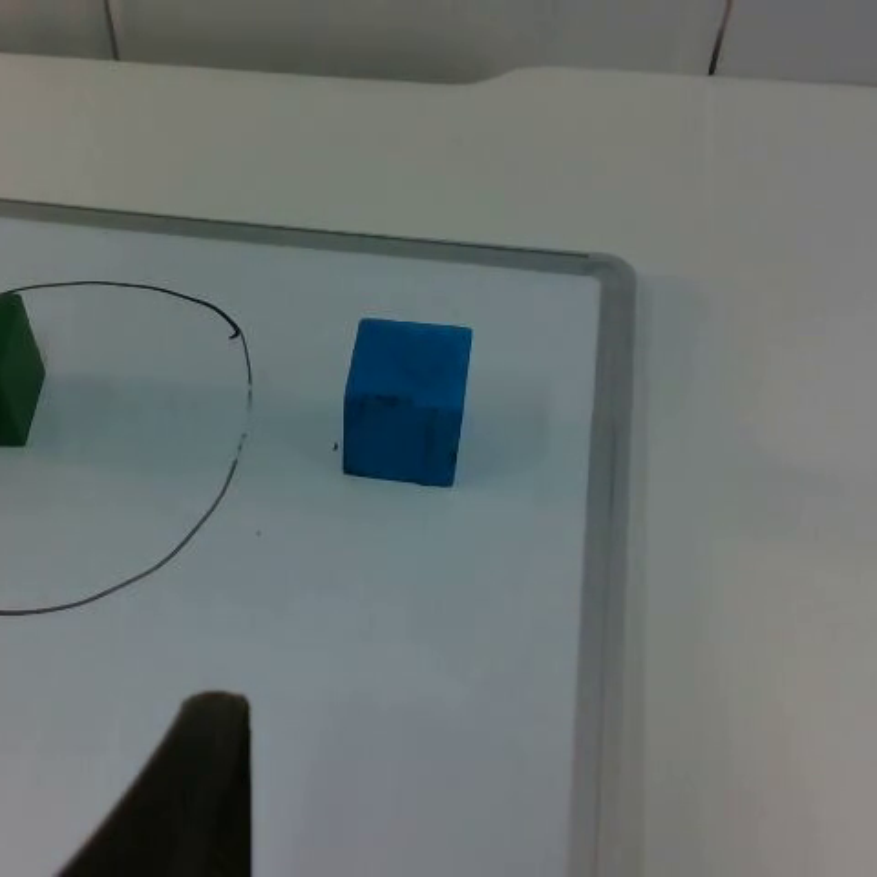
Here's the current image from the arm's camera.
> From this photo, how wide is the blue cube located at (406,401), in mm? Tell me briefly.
The physical width of the blue cube located at (406,401) comes out to 48 millimeters.
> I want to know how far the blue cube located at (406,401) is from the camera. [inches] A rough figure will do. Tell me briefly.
Measured from the camera, the blue cube located at (406,401) is 17 inches away.
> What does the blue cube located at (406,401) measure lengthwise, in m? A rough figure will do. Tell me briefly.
Along its longest axis, the blue cube located at (406,401) measures 0.07 meters.
